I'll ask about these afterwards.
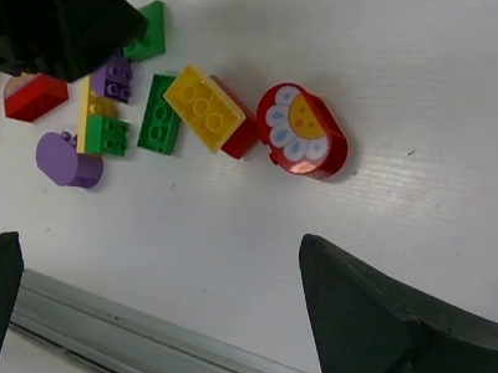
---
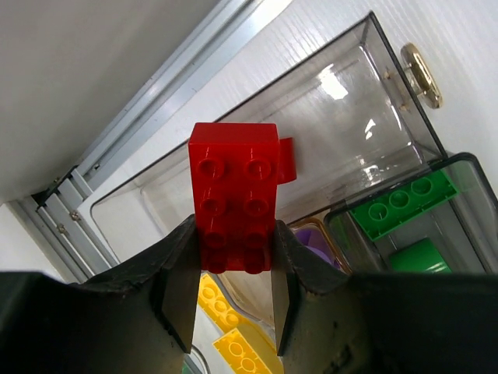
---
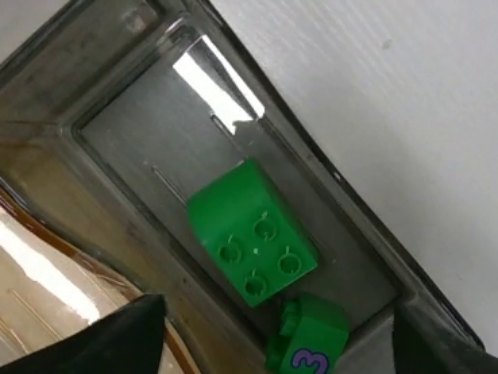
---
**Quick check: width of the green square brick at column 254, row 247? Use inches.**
about 1.3in

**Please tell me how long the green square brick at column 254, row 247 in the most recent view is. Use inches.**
about 2.0in

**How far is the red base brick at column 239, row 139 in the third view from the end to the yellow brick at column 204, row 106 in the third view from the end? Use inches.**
about 1.3in

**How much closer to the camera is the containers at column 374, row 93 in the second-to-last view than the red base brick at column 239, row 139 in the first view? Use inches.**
5.2in

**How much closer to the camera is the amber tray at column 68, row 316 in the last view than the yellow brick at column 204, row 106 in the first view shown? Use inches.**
4.5in

